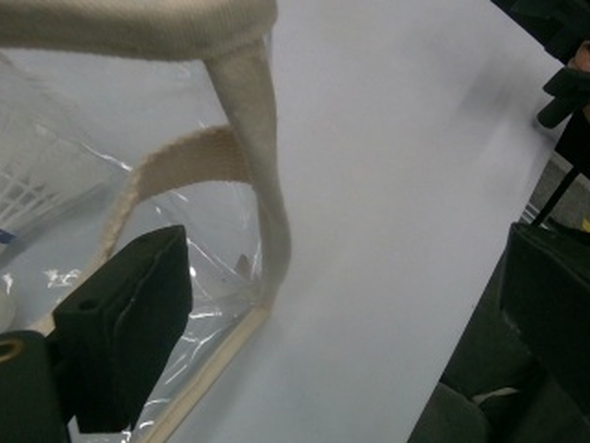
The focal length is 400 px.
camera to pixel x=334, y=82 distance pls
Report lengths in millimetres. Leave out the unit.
366
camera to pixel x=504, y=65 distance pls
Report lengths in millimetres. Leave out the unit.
469
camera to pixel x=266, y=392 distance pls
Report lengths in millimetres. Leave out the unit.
237
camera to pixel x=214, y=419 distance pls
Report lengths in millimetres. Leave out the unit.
222
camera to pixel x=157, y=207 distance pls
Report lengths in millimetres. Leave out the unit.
263
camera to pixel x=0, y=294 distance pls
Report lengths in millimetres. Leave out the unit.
207
